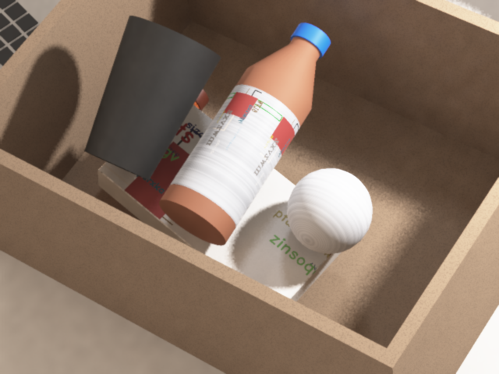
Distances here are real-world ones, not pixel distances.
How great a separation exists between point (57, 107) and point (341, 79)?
25.7cm

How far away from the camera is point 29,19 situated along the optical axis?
1.459 metres

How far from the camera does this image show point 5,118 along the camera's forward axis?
1.242 metres

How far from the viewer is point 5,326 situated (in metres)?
1.293

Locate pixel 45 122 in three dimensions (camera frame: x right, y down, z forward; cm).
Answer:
(-17.1, -5.4, 130.0)

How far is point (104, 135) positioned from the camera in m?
1.197

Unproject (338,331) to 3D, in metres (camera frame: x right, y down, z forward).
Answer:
(0.062, 0.100, 1.068)

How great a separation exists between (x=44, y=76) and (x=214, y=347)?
263 millimetres

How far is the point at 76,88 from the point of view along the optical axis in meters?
1.319

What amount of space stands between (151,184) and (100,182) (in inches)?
1.87

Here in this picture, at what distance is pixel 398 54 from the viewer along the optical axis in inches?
51.03

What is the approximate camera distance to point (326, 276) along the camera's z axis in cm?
128.6

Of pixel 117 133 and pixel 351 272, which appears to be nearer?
pixel 117 133

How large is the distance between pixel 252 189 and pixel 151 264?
102 mm

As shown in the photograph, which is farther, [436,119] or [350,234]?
[436,119]

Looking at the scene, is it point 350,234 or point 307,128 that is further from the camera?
point 307,128

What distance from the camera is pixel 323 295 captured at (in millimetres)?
1276

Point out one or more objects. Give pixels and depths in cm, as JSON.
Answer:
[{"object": "bottle", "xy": [245, 139], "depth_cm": 119.2}, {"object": "ball", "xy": [329, 211], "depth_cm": 117.6}]
